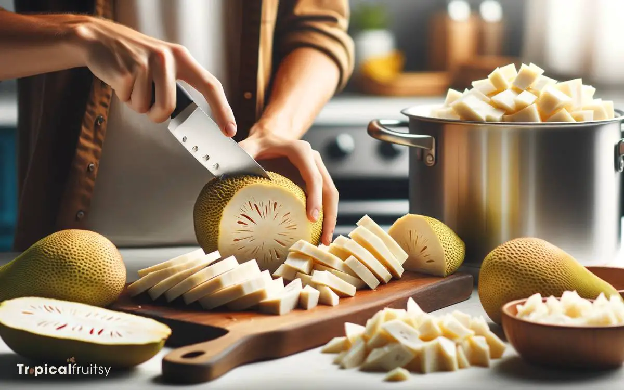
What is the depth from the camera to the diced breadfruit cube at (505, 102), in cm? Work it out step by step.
Edge pixels: (490, 101), (514, 101)
Physical size across the line of sight ≈ 3.6 cm
Size in the image = 514 - 490 = 24 px
Focal length ≈ 800 px
Depth = focal length × physical size / size in the image = 800 × 3.6 / 24 = 120.0 cm
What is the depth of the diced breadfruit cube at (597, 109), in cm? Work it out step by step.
Edge pixels: (582, 108), (604, 102)
Physical size across the line of sight ≈ 3.5 cm
Size in the image = √((604 - 582)² + (108 - 102)²) = 23 px
Depth = focal length × physical size / size in the image = 800 × 3.5 / 23 = 121.7 cm
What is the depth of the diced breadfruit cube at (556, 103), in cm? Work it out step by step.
Edge pixels: (539, 114), (571, 98)
Physical size across the line of sight ≈ 5.4 cm
Size in the image = √((571 - 539)² + (114 - 98)²) = 36 px
Depth = focal length × physical size / size in the image = 800 × 5.4 / 36 = 120.0 cm
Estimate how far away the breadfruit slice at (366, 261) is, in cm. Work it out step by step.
Edge pixels: (337, 236), (390, 279)
Physical size across the line of sight ≈ 9.8 cm
Size in the image = √((390 - 337)² + (279 - 236)²) = 68 px
Depth = focal length × physical size / size in the image = 800 × 9.8 / 68 = 115.3 cm
